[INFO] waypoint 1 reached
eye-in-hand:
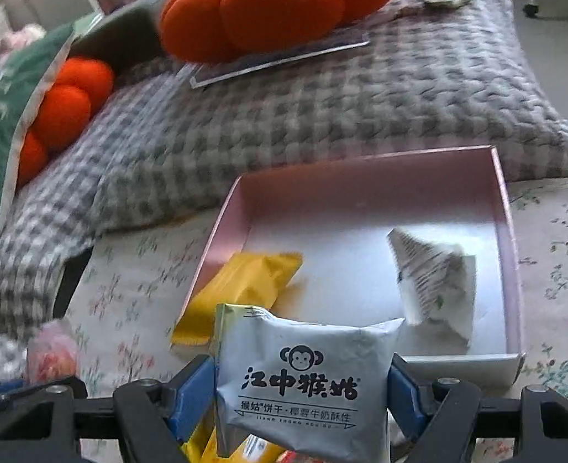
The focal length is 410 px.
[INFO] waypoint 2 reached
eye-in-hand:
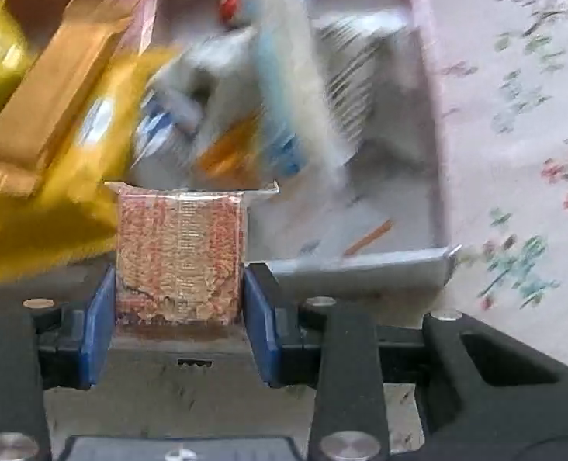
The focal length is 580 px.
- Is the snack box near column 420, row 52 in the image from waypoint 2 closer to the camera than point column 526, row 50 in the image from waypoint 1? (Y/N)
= Y.
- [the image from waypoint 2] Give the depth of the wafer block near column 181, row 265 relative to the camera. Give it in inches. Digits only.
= 5.4
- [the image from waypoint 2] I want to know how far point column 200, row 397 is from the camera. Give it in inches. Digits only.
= 9.7
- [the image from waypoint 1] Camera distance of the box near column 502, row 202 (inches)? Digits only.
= 11.2
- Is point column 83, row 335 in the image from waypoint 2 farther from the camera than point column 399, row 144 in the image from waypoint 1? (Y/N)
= N.
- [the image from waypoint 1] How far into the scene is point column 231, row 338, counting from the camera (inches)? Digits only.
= 5.3
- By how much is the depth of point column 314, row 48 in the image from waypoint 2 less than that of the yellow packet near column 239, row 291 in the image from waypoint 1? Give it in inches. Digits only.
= 4.1
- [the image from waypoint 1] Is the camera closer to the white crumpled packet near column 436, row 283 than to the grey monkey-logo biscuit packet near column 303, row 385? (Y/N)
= N.
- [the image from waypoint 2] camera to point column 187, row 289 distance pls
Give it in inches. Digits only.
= 5.4
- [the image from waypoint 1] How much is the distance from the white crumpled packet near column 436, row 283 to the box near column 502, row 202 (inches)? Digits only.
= 3.9
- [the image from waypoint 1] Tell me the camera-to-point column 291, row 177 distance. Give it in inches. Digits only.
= 15.9
